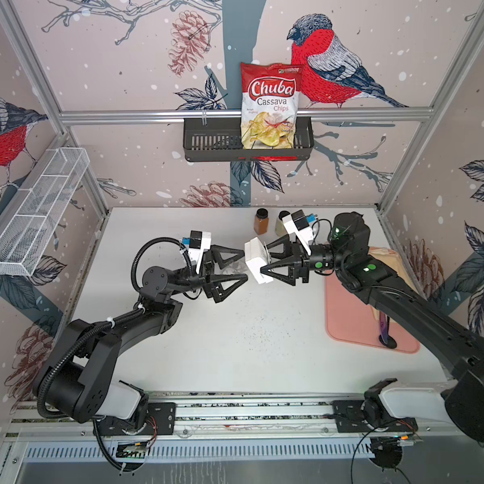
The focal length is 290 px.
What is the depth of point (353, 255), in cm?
58.5
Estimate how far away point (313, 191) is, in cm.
121.7
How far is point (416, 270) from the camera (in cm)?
106.6
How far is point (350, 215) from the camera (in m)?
0.600
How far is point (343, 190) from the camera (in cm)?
121.5
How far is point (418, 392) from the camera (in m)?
0.547
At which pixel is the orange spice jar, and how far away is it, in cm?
(261, 217), 107.3 cm
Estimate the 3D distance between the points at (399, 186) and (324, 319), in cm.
63.7
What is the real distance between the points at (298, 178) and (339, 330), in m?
0.590
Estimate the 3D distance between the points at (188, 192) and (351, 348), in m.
0.813
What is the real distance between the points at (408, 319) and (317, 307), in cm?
45.6
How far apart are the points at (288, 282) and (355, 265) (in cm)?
14.1
